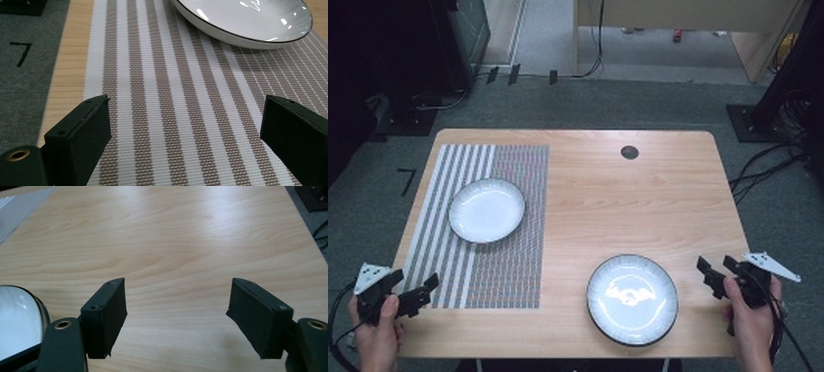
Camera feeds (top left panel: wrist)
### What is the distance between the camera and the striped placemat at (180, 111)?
15.6 centimeters

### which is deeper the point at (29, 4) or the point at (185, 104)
the point at (29, 4)

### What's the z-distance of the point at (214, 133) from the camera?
14.9 centimeters

